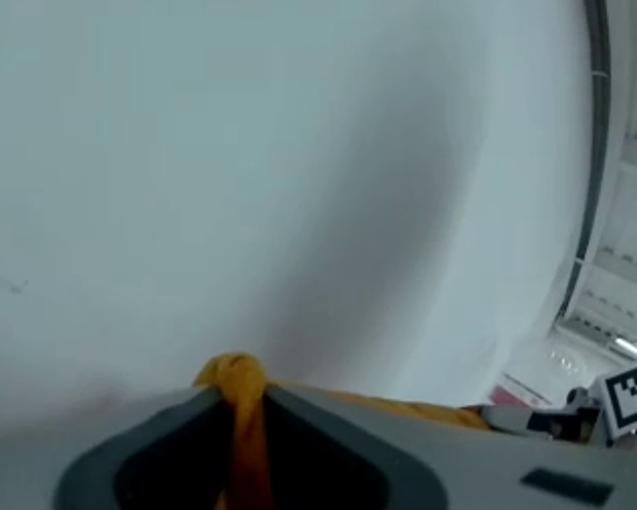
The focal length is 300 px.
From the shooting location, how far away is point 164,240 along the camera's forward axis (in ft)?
0.65

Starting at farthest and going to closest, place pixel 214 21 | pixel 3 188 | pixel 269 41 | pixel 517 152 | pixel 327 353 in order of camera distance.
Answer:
pixel 517 152 → pixel 327 353 → pixel 269 41 → pixel 214 21 → pixel 3 188

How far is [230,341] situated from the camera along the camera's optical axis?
27.5 centimetres

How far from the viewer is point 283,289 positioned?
0.29 metres

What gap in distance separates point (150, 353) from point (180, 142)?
0.17 metres

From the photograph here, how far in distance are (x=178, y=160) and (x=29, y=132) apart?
0.320 ft

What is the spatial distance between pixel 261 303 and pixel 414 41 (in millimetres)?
323

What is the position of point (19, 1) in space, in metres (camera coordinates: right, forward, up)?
(-0.155, 0.083, 0.145)

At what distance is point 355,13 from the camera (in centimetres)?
23.6

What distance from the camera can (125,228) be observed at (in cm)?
17.7

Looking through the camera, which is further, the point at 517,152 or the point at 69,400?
the point at 517,152

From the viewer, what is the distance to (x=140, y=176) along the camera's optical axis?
171 millimetres

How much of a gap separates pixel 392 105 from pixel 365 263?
6.95 inches

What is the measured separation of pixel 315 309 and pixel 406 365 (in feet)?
1.12

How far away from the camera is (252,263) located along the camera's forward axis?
259 mm

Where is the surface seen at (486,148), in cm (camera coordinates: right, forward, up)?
(29.2, 49.6, 17.5)

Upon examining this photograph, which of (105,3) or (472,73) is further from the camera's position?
(472,73)

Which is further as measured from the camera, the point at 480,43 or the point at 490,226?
the point at 490,226

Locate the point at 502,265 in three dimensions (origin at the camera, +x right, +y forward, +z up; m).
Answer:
(0.493, 0.796, -0.029)

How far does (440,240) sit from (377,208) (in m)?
0.18

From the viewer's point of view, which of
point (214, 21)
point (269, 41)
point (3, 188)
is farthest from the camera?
point (269, 41)

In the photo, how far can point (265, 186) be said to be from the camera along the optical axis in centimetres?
23.9

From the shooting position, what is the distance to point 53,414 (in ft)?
0.58
